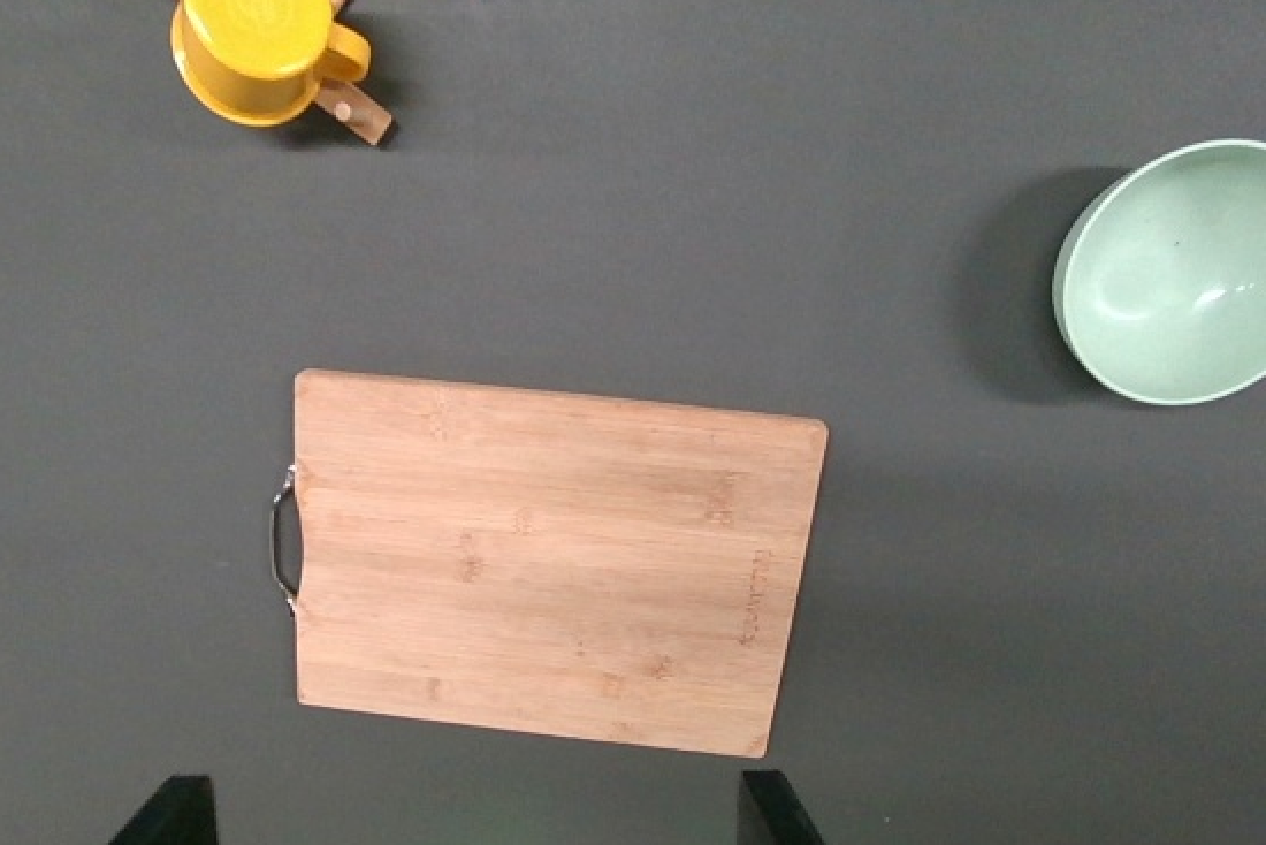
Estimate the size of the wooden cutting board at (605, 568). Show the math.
Real size: about 32.4 cm
Edges: (302, 536), (794, 589)
Apparent size = sqrt((794 - 302)^2 + (589 - 536)^2) = 495 px
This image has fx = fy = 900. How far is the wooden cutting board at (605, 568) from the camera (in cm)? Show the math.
Distance = focal length * real size / apparent size = 900 * 32.4 / 495 = 58.9 cm
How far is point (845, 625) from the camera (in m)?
0.592
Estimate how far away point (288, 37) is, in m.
0.415
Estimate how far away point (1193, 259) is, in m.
0.498
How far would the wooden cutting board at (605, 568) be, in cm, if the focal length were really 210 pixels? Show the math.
Distance = focal length * real size / apparent size = 210 * 32.4 / 495 = 13.7 cm
